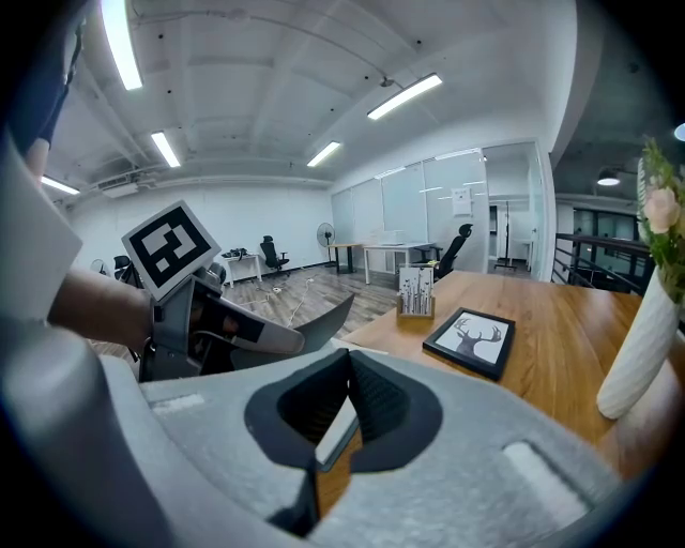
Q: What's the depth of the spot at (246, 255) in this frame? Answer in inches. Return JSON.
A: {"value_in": 152.5}
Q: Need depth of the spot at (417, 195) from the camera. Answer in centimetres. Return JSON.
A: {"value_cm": 304.3}
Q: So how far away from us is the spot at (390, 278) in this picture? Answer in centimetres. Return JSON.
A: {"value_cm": 354.7}
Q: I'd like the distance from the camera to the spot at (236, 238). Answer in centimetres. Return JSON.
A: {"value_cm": 392.0}
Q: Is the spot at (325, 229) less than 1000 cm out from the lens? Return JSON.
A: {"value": true}
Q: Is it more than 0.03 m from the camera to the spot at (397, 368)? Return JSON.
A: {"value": true}
